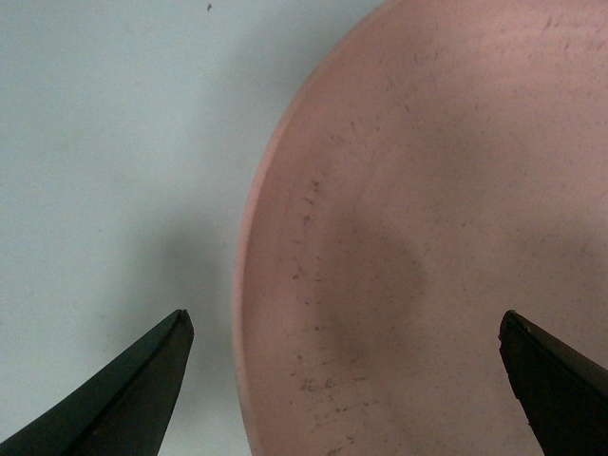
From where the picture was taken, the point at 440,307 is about 12.7 centimeters away.
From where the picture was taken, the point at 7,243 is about 13.2 centimeters away.
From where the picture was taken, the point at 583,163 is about 13.7 centimeters away.
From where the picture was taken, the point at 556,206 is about 13.3 centimeters away.
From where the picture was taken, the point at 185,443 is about 12.0 centimeters away.
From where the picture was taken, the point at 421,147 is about 13.6 centimeters away.
